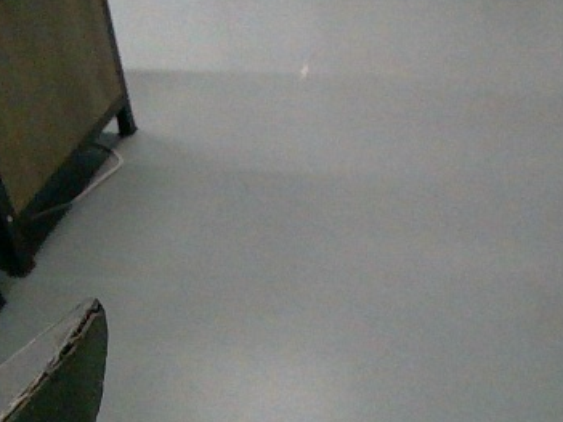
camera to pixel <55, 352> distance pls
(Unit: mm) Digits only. 85
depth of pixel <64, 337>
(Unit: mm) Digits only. 88
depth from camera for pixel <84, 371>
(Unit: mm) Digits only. 91
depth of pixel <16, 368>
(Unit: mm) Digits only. 82
